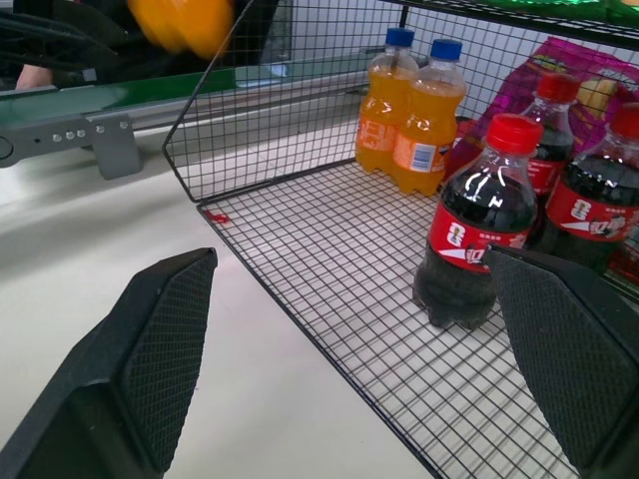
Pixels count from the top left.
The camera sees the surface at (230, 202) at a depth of 42.1 cm.
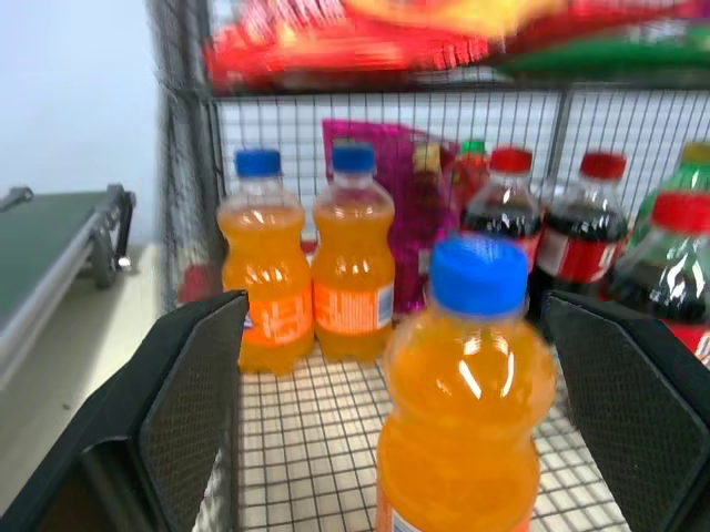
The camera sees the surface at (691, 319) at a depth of 21.4 cm.
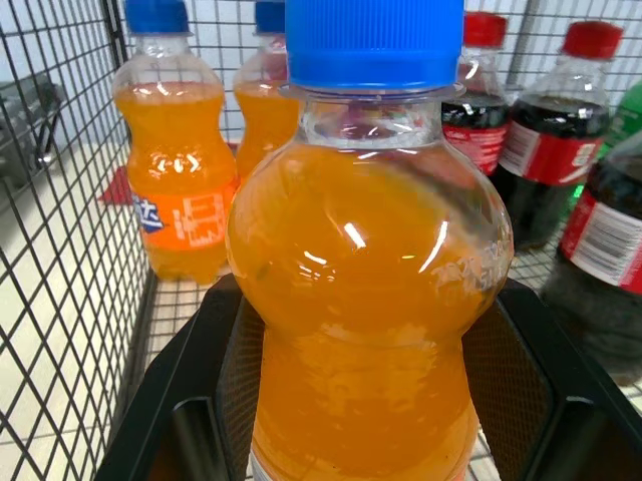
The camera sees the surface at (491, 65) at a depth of 24.8 cm.
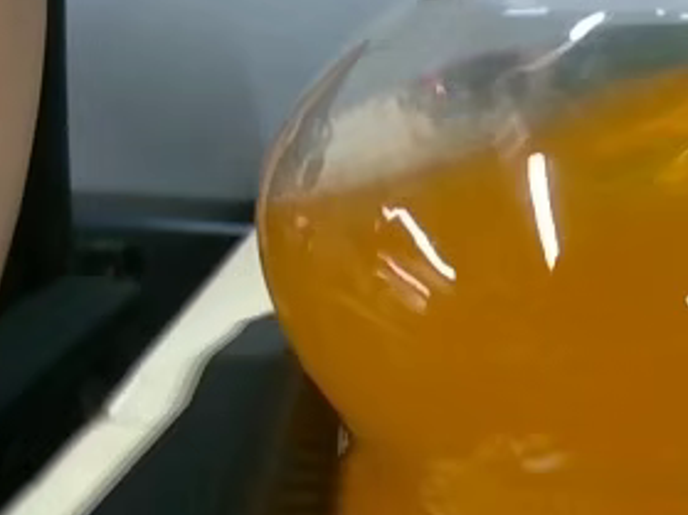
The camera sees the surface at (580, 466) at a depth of 6.8 cm.
